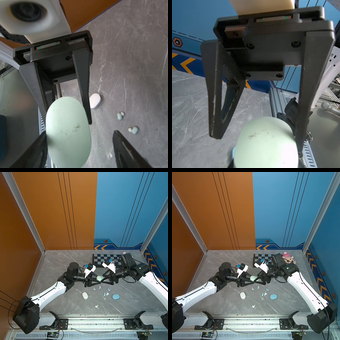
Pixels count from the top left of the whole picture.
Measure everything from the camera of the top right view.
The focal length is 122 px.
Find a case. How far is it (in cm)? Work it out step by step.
Pixel: (265, 156)
Endpoints: (233, 160), (298, 160)
Size in the image = 298 - 233 = 65 px
Actual size ~ 4.0 cm
Depth = focal length * actual size / size in the image = 122 * 4.0 / 65 = 7.5 cm
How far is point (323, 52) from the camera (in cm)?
8.4
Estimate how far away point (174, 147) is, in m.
0.330
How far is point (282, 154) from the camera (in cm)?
7.6
